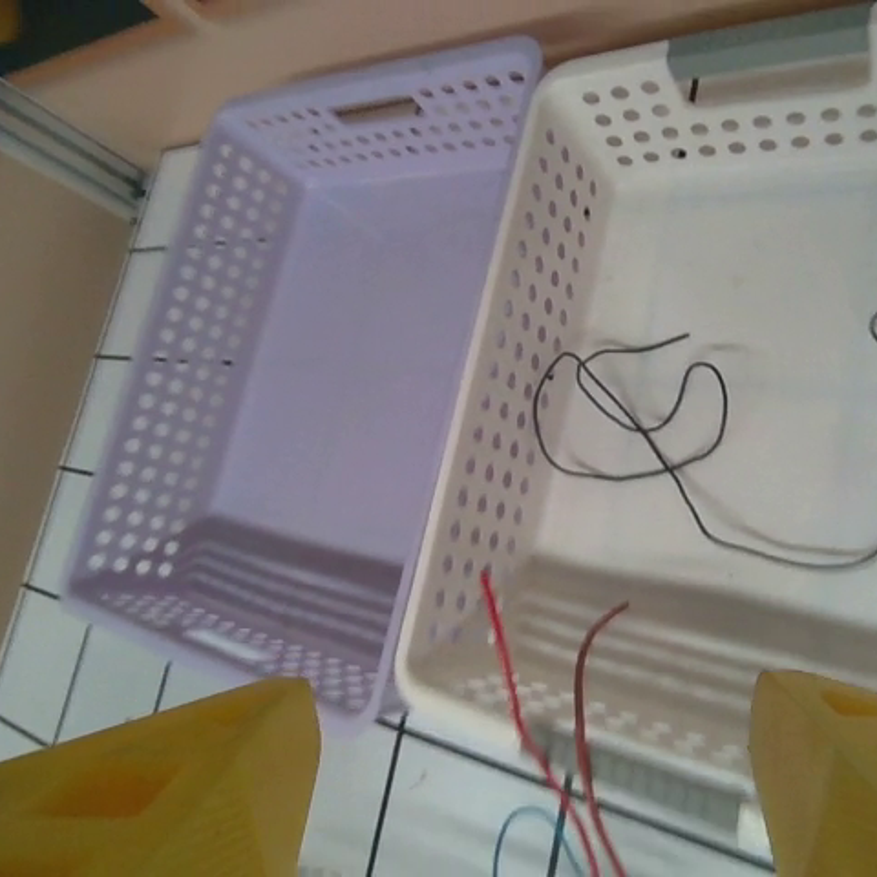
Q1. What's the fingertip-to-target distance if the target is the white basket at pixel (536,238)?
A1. About 0.285 metres.

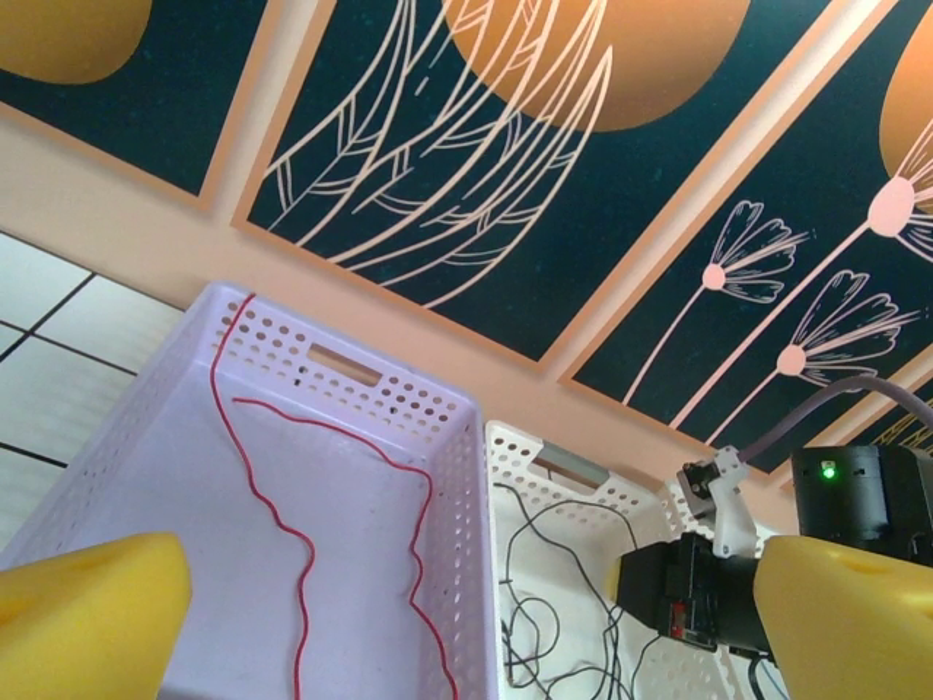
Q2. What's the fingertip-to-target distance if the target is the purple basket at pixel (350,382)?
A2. About 0.432 metres.

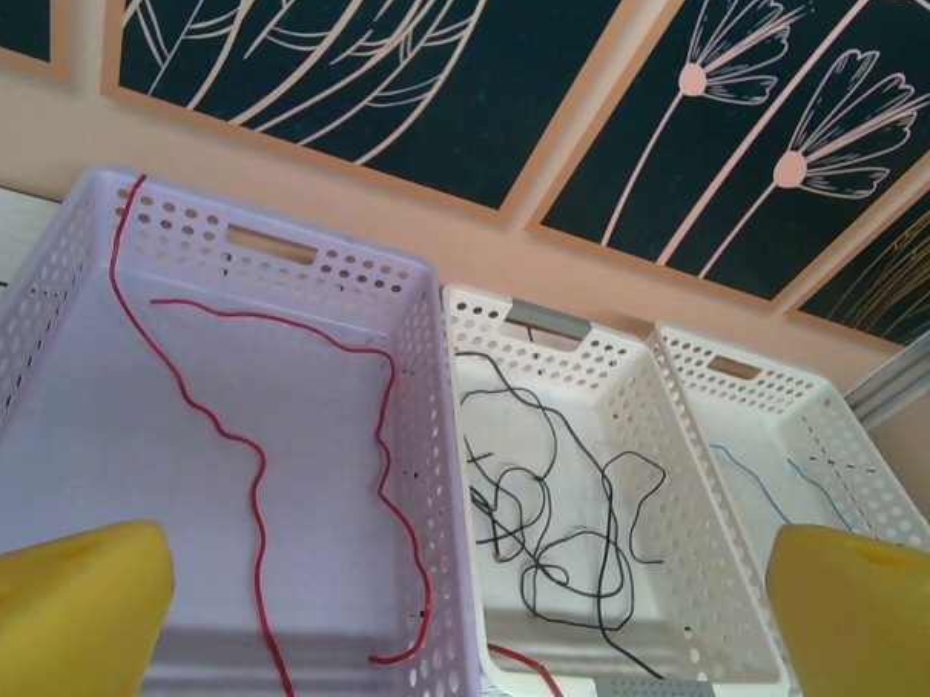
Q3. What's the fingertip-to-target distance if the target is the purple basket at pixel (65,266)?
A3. About 0.389 metres.

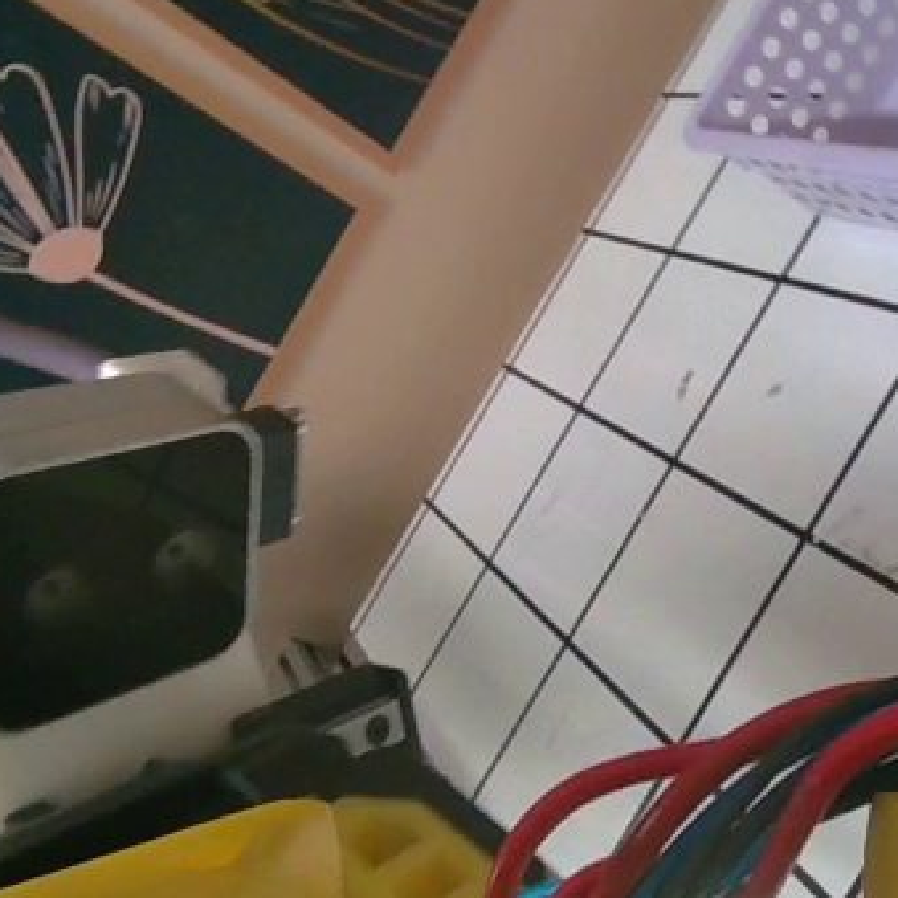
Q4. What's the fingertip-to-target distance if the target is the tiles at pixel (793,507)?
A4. About 0.346 metres.

